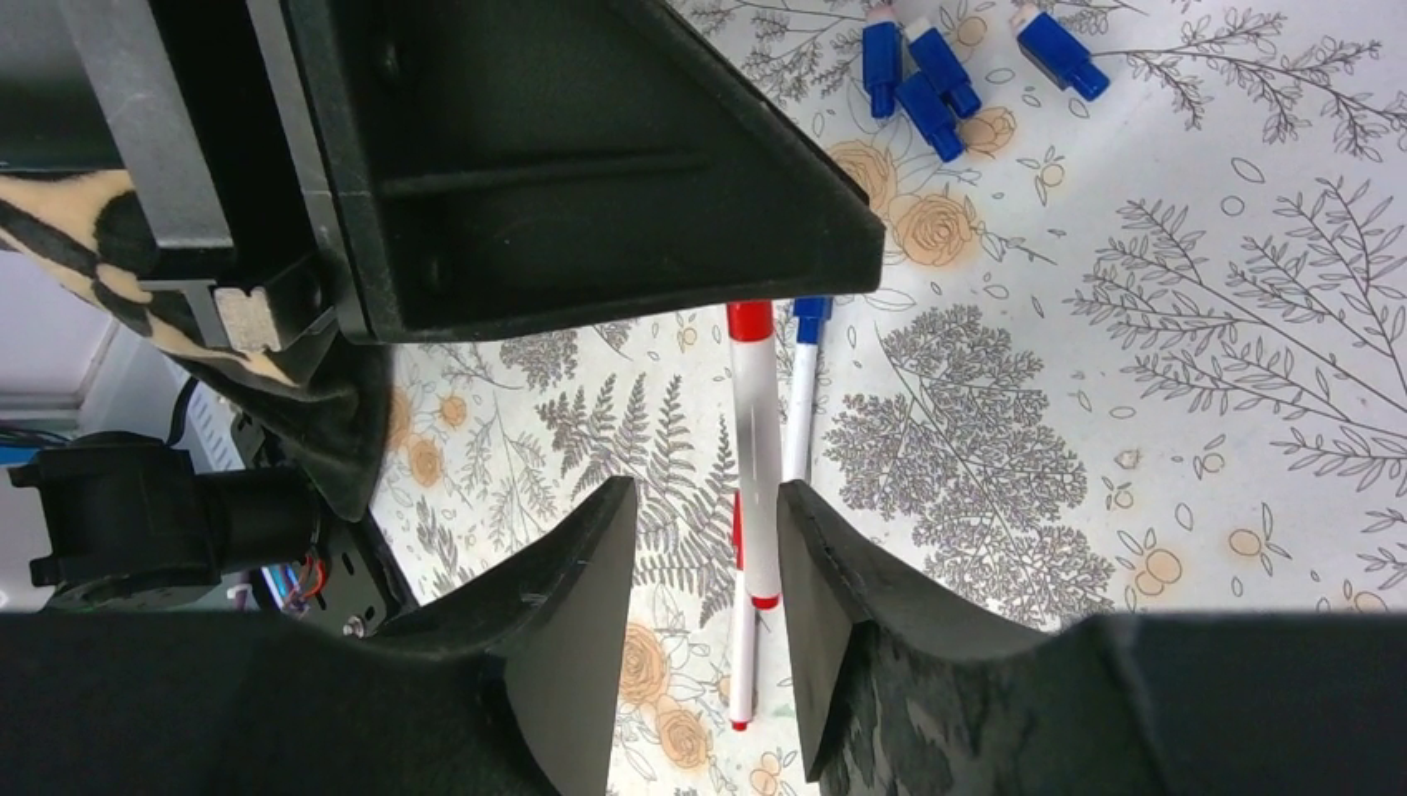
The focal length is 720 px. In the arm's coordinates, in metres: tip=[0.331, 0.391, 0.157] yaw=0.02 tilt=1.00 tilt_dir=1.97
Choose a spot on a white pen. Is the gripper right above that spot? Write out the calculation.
White pen: pixel (803, 380)
Where the gripper would land: (905, 459)
Error right in the image ≈ -0.038 m
Error up in the image ≈ 0.032 m
Image right, in the arm's axes = (cos(yaw), sin(yaw)) = (cos(0.02), sin(0.02)) = (1.000, 0.020)
Image up, in the arm's axes = (-sin(yaw), cos(yaw)) = (-0.020, 1.000)
Move = error right × image right + error up × image up = -0.038 × (1.000, 0.020) + 0.032 × (-0.020, 1.000) = (-0.039, 0.031) m
Goal = tip + move = (0.331, 0.391) + (-0.039, 0.031) = (0.292, 0.422) m
Distance to move = √((-0.039)² + 0.031²) = 0.050 m
Lined up (within 0.02 m)? 0.050 ≥ 0.02, so no
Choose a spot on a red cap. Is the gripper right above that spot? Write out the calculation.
Red cap: pixel (749, 314)
Where the gripper would land: (905, 459)
Error right in the image ≈ 0.016 m (as if seen from straight overhead; perspective puts the point's pixel left of the landing spot)
Error up in the image ≈ 0.036 m
Image right, in the arm's axes = (cos(yaw), sin(yaw)) = (cos(0.02), sin(0.02)) = (1.000, 0.020)
Image up, in the arm's axes = (-sin(yaw), cos(yaw)) = (-0.020, 1.000)
Move = error right × image right + error up × image up = 0.016 × (1.000, 0.020) + 0.036 × (-0.020, 1.000) = (0.015, 0.036) m
Goal = tip + move = (0.331, 0.391) + (0.015, 0.036) = (0.346, 0.427) m
Distance to move = √(0.015² + 0.036²) = 0.039 m
Lined up (within 0.02 m)? 0.039 ≥ 0.02, so no
